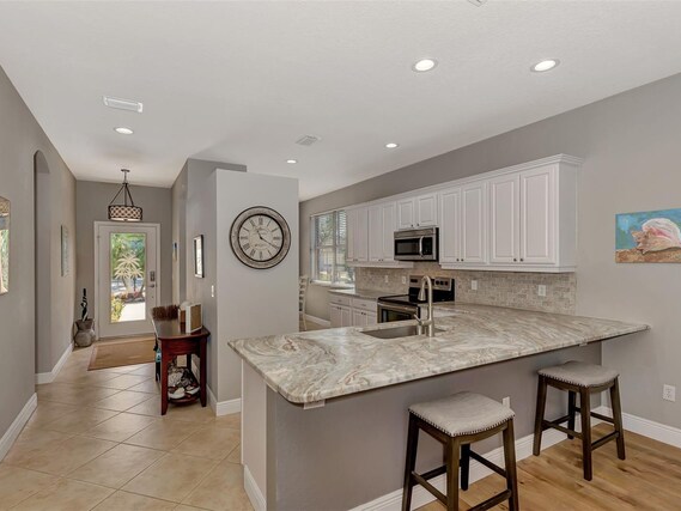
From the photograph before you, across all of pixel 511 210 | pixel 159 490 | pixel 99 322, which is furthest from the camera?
pixel 99 322

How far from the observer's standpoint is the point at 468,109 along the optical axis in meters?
3.28

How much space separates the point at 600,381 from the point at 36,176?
5708mm

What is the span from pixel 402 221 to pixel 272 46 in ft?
9.89

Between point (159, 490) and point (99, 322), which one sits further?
point (99, 322)

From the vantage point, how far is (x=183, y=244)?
209 inches

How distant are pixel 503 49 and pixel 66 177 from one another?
5.70m

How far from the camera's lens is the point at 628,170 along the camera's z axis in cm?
301

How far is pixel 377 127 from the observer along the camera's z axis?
3.67 m

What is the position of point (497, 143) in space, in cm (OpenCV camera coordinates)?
(167, -120, 398)

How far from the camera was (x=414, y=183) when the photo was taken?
510cm

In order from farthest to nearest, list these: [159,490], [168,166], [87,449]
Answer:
1. [168,166]
2. [87,449]
3. [159,490]

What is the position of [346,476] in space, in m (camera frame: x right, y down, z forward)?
(0.03, 1.12, 1.86)

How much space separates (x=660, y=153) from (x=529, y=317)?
156cm

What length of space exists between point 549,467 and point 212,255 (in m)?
3.18

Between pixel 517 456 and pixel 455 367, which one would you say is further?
pixel 517 456

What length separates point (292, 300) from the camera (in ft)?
12.3

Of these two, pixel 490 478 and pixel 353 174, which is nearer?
pixel 490 478

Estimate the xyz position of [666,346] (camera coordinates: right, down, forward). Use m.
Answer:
(2.43, 0.68, 2.84)

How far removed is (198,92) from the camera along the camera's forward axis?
279 cm

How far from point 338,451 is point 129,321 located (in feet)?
20.0

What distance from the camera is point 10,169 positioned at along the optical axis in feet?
8.69

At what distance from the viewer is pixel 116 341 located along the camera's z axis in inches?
242
